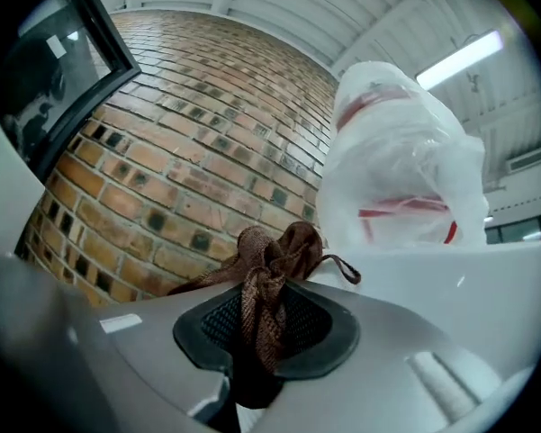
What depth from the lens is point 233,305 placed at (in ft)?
0.257

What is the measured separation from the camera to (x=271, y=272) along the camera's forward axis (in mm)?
102

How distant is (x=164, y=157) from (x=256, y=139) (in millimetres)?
255

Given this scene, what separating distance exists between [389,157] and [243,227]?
0.291 metres

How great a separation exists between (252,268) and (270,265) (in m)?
0.015

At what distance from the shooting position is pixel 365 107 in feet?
0.483

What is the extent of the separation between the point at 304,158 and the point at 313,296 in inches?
17.62

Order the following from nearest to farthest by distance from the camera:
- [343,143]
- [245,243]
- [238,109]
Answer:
1. [245,243]
2. [343,143]
3. [238,109]

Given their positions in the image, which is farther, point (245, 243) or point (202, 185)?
point (202, 185)

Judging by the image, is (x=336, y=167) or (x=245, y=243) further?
(x=336, y=167)

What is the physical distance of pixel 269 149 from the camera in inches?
14.95

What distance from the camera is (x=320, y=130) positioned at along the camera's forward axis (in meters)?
0.514

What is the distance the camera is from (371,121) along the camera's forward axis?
13.0cm

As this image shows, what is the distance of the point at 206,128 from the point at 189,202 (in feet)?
0.695

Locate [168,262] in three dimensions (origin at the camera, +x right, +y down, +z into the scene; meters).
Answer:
(-0.208, 0.096, 0.233)

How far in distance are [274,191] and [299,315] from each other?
31.6 centimetres

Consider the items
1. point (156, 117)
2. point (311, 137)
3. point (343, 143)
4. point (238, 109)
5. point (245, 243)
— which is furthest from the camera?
point (311, 137)

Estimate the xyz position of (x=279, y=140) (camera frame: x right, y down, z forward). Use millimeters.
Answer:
(30, -244, 402)

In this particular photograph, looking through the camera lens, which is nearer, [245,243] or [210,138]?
[245,243]

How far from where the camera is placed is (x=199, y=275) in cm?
25.7

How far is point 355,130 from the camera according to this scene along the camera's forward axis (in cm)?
15.5

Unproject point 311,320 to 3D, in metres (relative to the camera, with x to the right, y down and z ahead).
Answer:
(0.025, 0.063, 0.069)

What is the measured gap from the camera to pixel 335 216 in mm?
162
